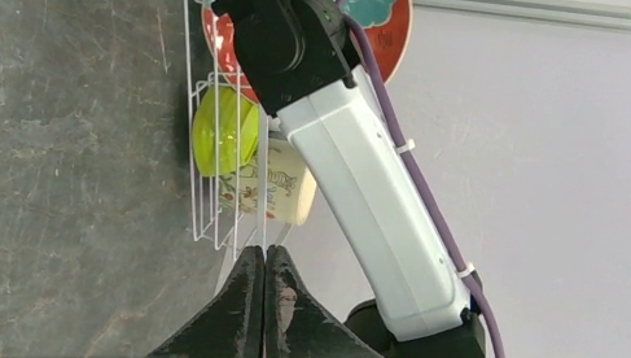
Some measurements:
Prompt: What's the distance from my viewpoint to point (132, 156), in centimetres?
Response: 53.7

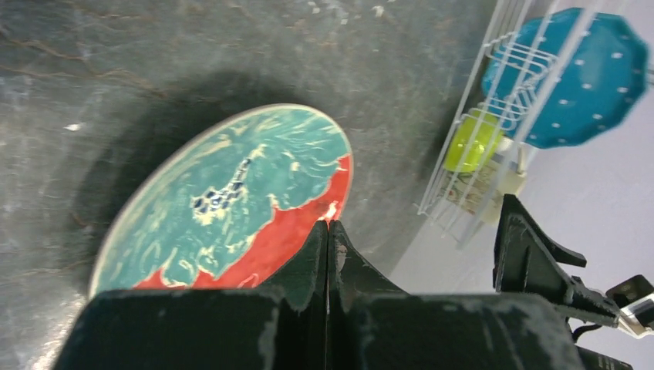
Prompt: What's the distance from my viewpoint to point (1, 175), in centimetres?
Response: 13.5

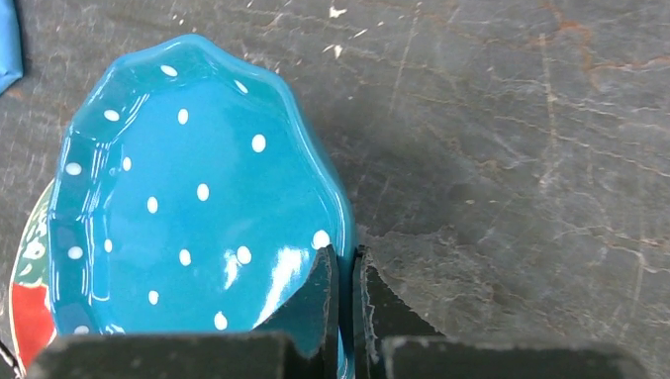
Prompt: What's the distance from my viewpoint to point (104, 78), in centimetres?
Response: 19.8

